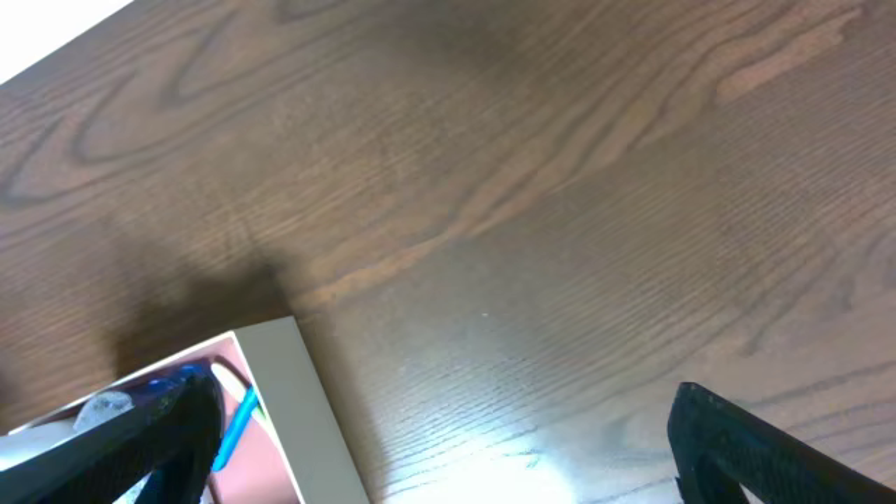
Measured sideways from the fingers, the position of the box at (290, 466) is 104 millimeters left.
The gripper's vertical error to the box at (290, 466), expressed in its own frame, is 188 millimeters down.
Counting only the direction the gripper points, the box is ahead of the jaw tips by 143 millimeters.
